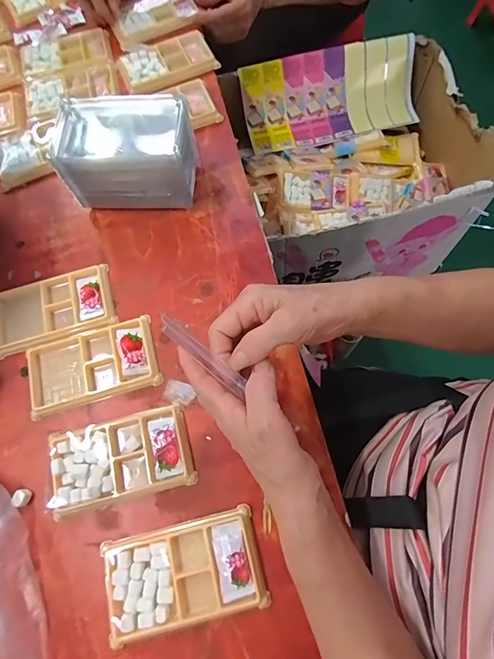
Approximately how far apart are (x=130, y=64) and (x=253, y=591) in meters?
0.68

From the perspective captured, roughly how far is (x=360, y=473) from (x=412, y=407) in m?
0.10

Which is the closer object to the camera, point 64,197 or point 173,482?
point 173,482

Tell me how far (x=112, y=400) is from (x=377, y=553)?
290 millimetres

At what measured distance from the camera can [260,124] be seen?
2.505 feet

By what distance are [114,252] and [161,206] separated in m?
0.08

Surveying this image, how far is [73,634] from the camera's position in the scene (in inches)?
13.07

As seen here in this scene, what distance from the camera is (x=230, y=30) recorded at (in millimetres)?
597

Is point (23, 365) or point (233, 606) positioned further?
point (23, 365)

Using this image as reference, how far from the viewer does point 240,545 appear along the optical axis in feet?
1.10

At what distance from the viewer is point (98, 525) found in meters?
0.36

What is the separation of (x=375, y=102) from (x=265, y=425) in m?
0.74

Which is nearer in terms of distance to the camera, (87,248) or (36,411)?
(36,411)

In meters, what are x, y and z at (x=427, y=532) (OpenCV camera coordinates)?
(0.142, 0.160, 0.300)

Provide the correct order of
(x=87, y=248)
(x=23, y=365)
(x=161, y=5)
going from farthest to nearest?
(x=161, y=5), (x=87, y=248), (x=23, y=365)

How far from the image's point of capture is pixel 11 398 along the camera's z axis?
407mm

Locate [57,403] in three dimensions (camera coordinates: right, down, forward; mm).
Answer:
(-201, 79, 401)

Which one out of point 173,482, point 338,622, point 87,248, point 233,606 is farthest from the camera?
point 87,248

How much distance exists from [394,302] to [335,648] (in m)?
0.25

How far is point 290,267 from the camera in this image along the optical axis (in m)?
0.69

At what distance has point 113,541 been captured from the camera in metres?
0.35

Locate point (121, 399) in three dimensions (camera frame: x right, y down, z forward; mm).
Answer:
(-134, 74, 401)

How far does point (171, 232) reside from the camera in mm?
465
